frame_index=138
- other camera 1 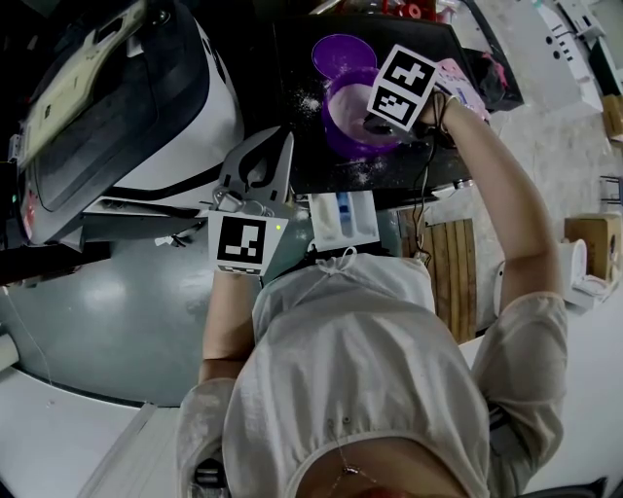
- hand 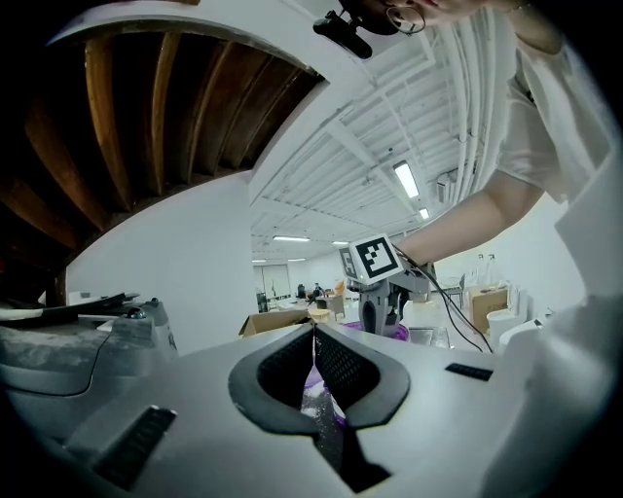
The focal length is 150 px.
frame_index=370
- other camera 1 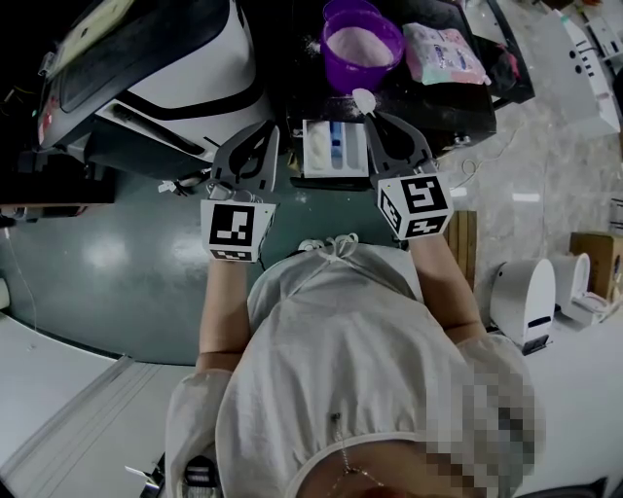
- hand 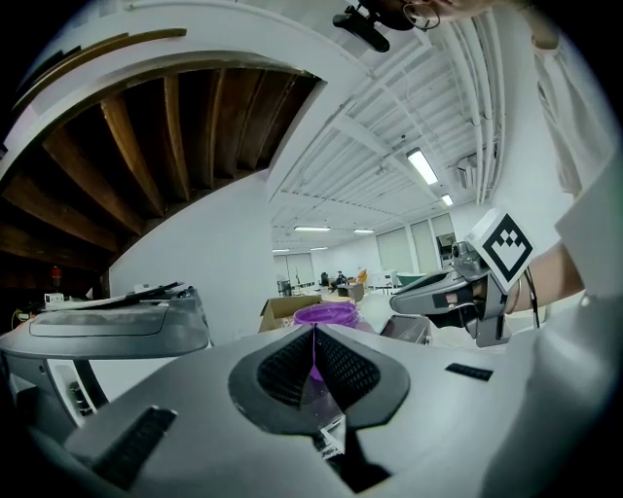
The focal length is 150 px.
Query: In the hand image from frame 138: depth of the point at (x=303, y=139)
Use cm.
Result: 119
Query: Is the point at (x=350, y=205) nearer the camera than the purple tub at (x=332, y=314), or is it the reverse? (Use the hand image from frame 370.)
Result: purple tub at (x=332, y=314)
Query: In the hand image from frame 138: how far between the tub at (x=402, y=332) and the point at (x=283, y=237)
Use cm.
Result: 382
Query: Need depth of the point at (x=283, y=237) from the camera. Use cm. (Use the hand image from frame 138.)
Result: 389
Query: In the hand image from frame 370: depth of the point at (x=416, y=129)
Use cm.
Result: 132
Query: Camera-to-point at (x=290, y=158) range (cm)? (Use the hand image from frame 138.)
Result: 142
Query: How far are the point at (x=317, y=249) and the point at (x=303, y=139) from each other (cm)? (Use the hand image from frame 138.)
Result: 402
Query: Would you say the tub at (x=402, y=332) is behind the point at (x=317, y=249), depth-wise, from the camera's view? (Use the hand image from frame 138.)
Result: no
